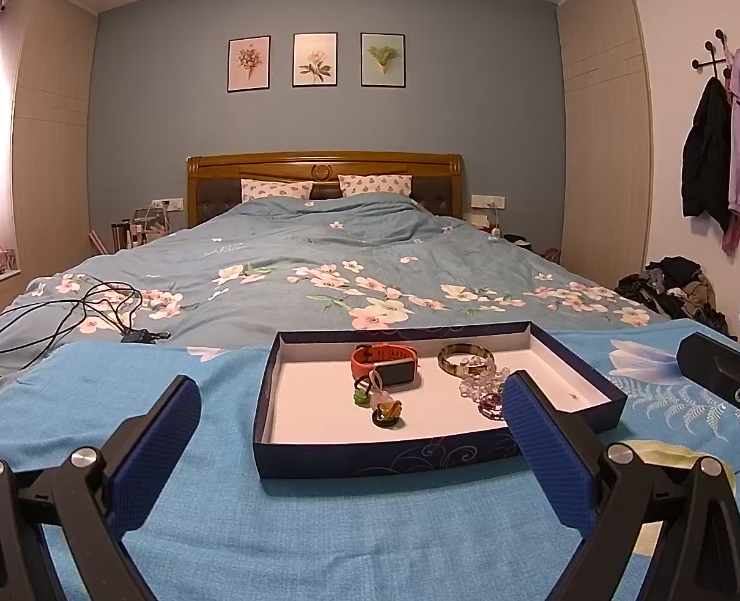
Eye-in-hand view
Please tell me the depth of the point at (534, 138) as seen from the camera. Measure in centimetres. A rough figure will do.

231 centimetres, roughly.

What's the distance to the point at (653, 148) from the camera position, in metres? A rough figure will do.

About 1.48 metres from the camera.

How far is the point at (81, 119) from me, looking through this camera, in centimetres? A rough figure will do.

I'd say 192 centimetres.

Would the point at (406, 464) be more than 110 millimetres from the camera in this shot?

yes

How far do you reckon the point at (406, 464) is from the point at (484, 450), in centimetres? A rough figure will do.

roughly 6 centimetres

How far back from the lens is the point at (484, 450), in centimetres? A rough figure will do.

Around 24 centimetres.

